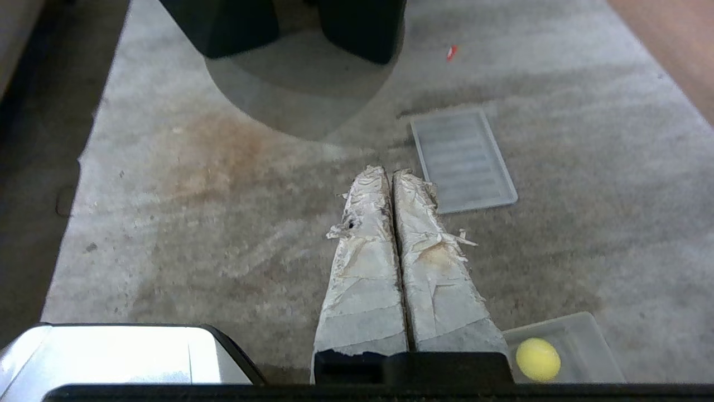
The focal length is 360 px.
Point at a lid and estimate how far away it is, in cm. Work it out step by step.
Pixel: (462, 160)
Edges: (423, 170), (500, 151)
Span in the image = sqrt((500 - 423)^2 + (170 - 151)^2) = 79 px
Physical span: about 18.6 cm
Depth = focal length * physical span / span in the image = 360 * 18.6 / 79 = 84.8 cm
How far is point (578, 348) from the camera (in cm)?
62.1
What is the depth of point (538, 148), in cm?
83.3
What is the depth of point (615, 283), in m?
0.675
